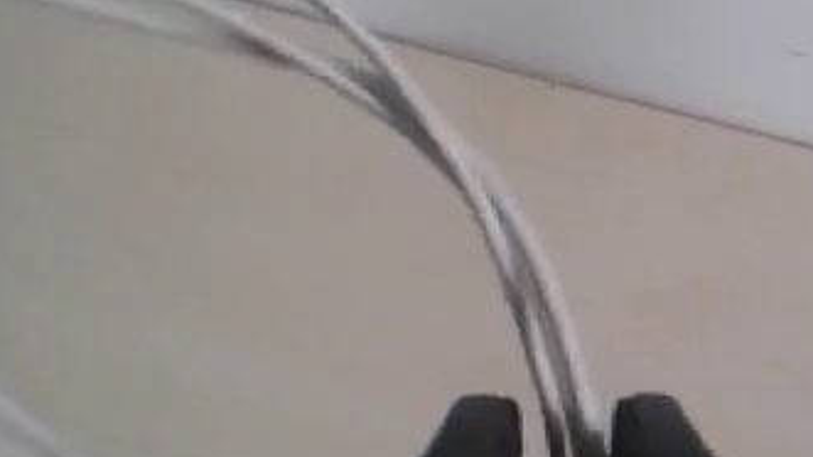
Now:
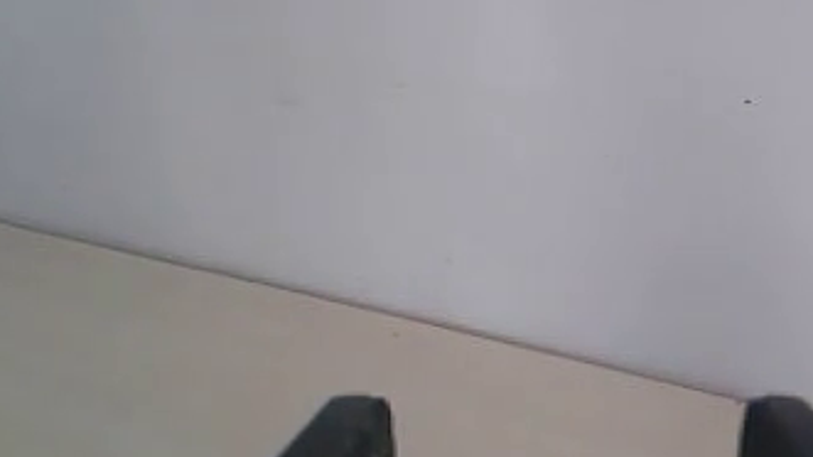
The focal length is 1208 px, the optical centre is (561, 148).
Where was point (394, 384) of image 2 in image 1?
[141, 62]
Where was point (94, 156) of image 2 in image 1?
out of view
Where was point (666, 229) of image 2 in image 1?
out of view
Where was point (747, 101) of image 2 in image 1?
out of view
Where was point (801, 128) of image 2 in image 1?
out of view
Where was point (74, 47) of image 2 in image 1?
out of view
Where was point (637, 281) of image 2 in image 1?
out of view
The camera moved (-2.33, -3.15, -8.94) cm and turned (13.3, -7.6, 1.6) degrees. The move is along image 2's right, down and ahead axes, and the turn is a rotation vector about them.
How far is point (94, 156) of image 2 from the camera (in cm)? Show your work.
Same point in image 1: out of view, so can't triangulate
Estimated depth ≈ 70.7 cm
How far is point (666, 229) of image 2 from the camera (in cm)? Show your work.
Same point in image 1: out of view, so can't triangulate
Estimated depth ≈ 56.5 cm
